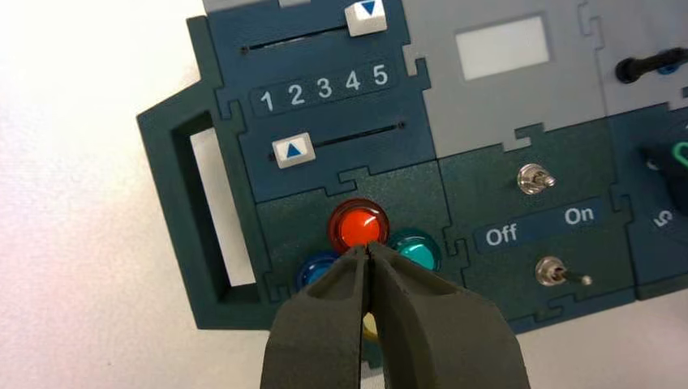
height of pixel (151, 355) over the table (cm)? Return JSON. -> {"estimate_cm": 0.0}
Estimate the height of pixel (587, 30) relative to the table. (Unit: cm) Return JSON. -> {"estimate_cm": 8.3}
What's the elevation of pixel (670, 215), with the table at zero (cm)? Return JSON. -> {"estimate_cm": 8.5}
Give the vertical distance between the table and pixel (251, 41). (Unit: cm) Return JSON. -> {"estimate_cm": 8.5}
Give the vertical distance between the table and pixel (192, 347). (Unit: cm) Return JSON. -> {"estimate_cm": 0.0}
